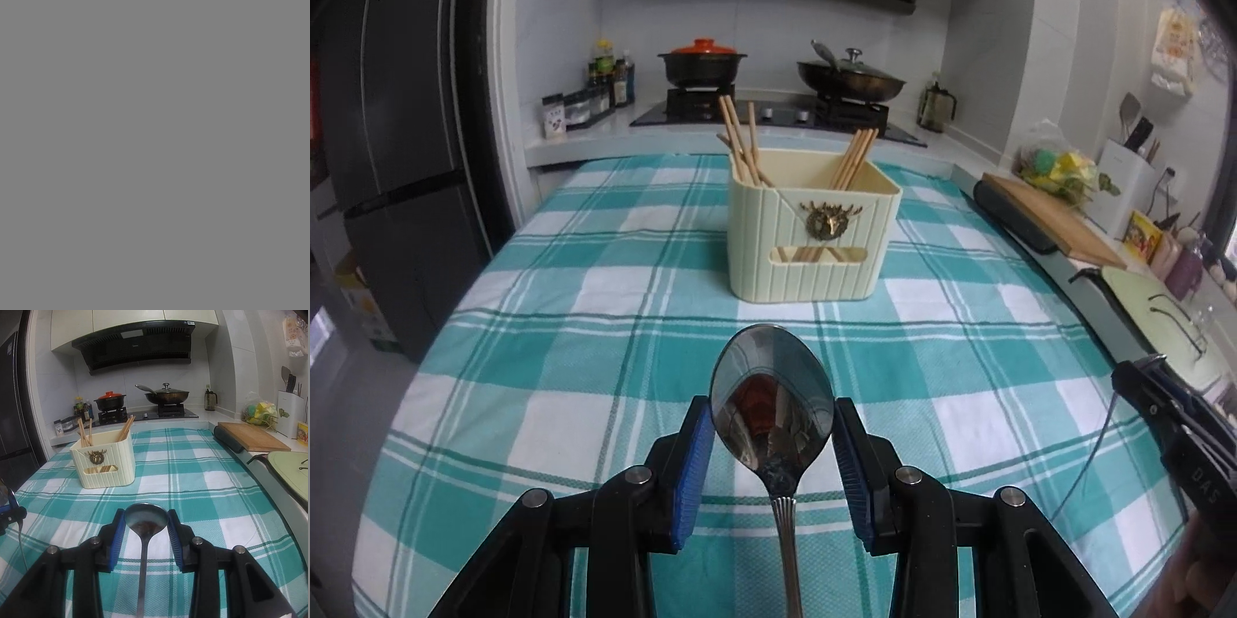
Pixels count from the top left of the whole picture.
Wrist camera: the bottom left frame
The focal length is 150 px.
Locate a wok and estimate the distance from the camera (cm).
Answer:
(167, 395), 83.9 cm

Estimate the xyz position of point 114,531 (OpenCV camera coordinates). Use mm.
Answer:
(-24, 42, 81)

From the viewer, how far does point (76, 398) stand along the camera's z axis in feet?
3.50

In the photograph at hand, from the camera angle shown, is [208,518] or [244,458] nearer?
[208,518]

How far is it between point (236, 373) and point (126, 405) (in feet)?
3.15

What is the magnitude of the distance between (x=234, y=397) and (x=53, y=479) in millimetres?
1041

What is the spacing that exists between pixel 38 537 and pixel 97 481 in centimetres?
21.6

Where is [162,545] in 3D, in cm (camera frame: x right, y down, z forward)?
(1.6, 13.6, 21.6)

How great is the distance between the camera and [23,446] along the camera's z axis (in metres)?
0.75

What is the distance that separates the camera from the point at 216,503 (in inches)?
11.40

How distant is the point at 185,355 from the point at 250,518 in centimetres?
121.3

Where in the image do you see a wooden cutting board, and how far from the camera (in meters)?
(252, 437), 0.419 meters

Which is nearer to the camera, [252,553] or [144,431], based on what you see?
[252,553]

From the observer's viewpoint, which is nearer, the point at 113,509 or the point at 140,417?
the point at 113,509

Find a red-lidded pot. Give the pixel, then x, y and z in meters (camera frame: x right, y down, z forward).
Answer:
(110, 401), at (-0.295, -0.438, 0.912)

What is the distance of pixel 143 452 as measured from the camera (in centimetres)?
55.8

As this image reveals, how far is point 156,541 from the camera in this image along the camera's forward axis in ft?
0.74

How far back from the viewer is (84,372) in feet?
3.48

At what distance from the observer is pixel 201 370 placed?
105.6cm

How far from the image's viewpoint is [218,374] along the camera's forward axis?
0.89m
